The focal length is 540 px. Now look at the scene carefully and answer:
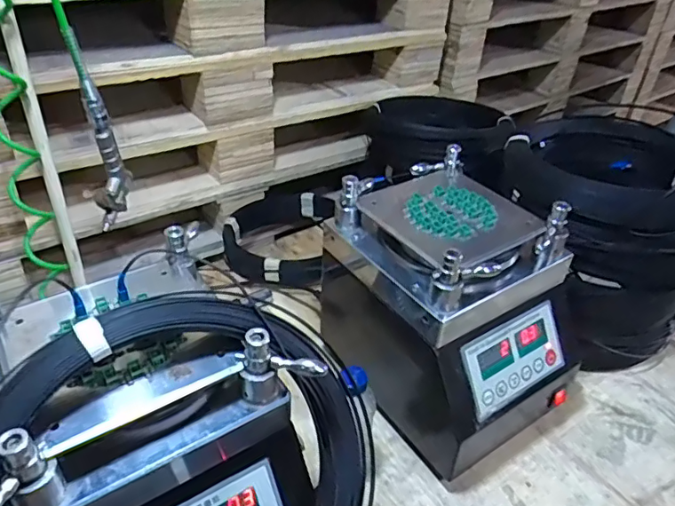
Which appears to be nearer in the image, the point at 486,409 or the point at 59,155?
the point at 486,409

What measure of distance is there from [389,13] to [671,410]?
0.887 m

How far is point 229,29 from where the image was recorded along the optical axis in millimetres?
891

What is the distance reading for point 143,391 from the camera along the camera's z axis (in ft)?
1.376

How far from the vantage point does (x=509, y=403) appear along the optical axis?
2.029 ft

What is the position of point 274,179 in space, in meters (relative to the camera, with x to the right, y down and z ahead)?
(-0.128, -0.150, 1.098)

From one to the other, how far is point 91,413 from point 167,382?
5.8cm

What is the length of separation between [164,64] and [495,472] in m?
0.770

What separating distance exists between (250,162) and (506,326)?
61.4 cm

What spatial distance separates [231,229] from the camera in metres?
1.013

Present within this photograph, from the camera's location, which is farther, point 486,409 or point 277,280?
point 277,280

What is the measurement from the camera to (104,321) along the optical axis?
0.395 meters

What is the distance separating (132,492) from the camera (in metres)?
0.524

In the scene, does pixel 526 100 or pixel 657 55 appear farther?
pixel 657 55

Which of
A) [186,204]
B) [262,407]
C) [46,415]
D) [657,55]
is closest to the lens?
[46,415]

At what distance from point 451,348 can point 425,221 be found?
0.146 metres

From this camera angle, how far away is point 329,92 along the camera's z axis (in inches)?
42.90

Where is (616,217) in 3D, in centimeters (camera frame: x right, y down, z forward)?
(37.4, -4.8, 71.6)

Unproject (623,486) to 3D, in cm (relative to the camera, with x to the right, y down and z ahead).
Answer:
(35.7, 29.2, 66.7)

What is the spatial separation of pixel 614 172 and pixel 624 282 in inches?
10.65

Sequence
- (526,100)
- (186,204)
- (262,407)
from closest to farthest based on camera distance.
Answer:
(262,407), (186,204), (526,100)

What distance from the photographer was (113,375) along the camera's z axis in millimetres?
418

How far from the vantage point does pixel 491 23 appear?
1.213 metres
